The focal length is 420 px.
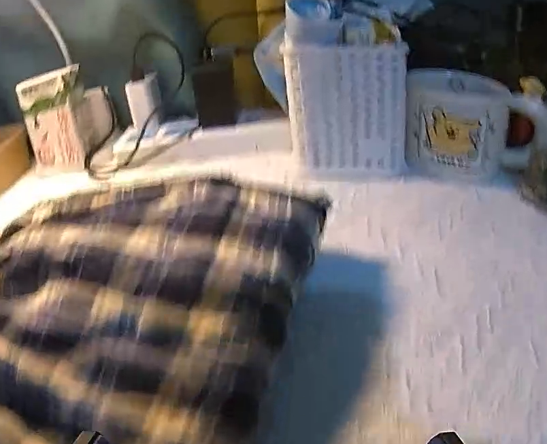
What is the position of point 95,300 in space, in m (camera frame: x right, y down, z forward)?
(-0.084, 0.034, 0.183)

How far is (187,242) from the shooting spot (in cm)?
20.3

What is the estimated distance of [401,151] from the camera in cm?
33.8

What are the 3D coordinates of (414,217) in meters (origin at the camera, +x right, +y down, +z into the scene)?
(0.102, -0.006, 0.294)

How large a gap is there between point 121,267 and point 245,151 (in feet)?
0.788

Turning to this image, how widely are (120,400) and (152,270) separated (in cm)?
6.4

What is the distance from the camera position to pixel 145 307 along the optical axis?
0.587ft

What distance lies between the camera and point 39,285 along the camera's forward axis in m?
0.197

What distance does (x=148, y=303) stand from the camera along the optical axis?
0.180 metres

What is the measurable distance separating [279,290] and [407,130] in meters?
0.217

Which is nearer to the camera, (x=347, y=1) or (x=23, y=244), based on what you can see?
(x=23, y=244)

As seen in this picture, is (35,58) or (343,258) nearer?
(343,258)

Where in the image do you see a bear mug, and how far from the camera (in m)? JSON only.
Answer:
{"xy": [460, 133], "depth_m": 0.315}

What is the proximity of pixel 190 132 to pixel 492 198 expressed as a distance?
286mm

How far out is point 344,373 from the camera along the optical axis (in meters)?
0.189

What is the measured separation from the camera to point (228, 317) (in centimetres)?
17.4

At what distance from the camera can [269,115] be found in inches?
16.73

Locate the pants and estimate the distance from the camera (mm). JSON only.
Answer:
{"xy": [110, 374], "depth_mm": 157}

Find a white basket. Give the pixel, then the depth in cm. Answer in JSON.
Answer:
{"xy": [345, 109], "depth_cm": 32.3}

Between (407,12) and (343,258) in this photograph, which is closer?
(343,258)
